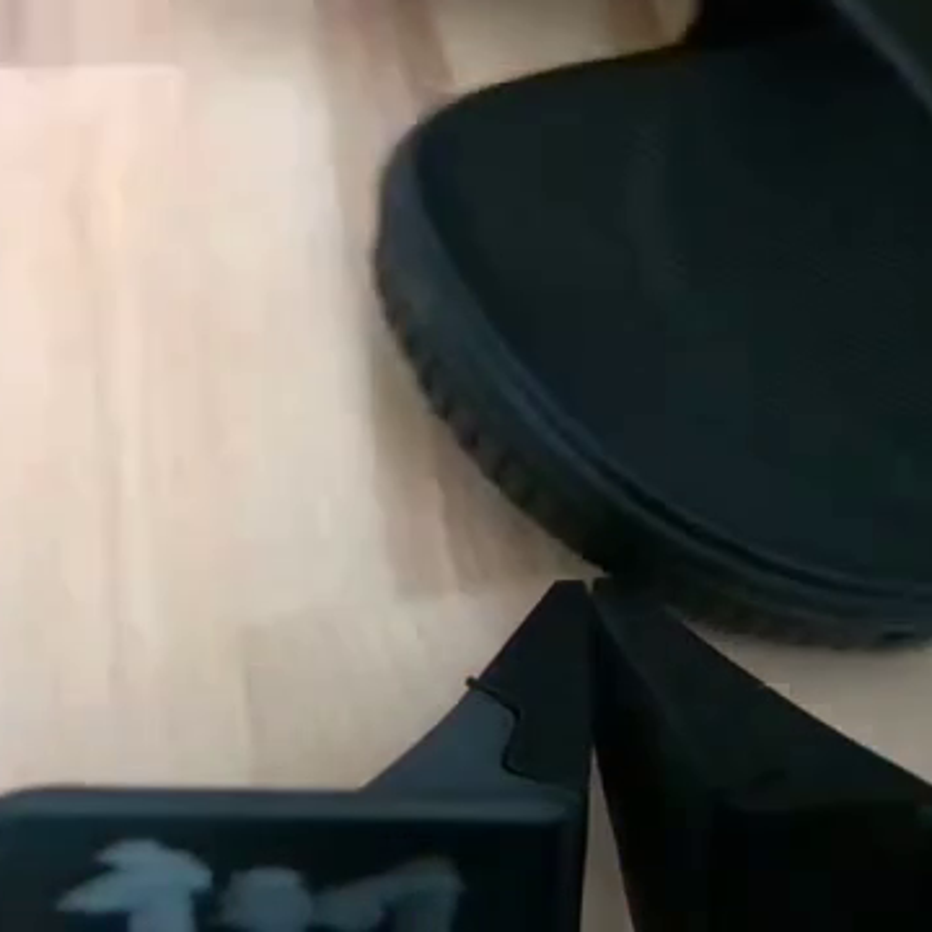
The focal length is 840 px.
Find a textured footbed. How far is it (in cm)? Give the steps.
Position in the image: (739, 262)
Opposite edges: (597, 66), (894, 639)
Span in pixels = √((894 - 597)² + (639 - 66)²) = 645 px
Physical span ≈ 9.7 cm
Depth = focal length × physical span / span in pixels = 840 × 9.7 / 645 = 12.6 cm
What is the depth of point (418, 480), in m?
0.12
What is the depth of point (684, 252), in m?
0.12
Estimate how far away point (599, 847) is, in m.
0.10
